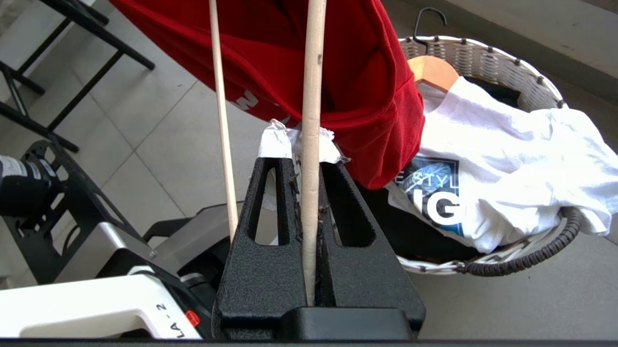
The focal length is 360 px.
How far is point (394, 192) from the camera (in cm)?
51.7
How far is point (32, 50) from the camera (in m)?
1.377
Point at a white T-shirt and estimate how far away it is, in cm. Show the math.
Pixel: (490, 171)
Endpoints: (471, 247), (523, 110)
Apparent size = sqrt((523 - 471)^2 + (247 - 110)^2) = 147 px
True size: about 19.5 cm
Distance = focal length * true size / apparent size = 360 * 19.5 / 147 = 47.8 cm
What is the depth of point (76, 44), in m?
1.471
